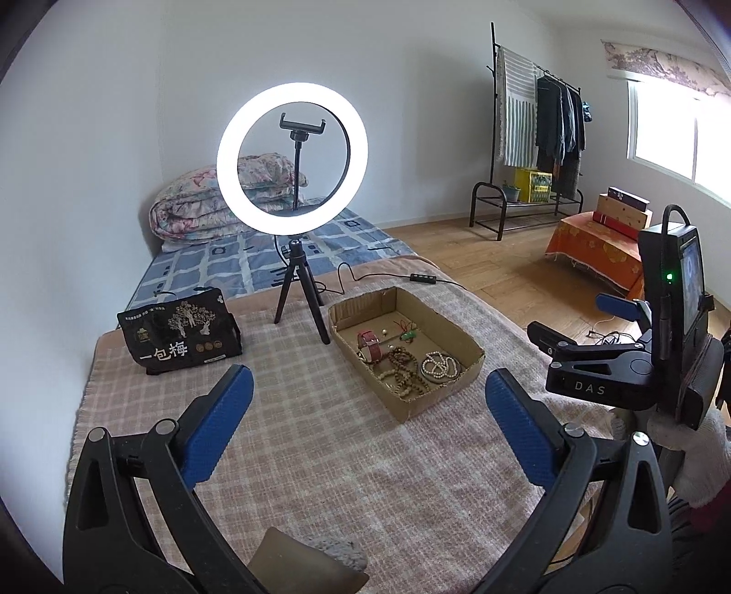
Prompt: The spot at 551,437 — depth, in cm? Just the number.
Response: 6.4

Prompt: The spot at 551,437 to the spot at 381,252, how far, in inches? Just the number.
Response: 35.1

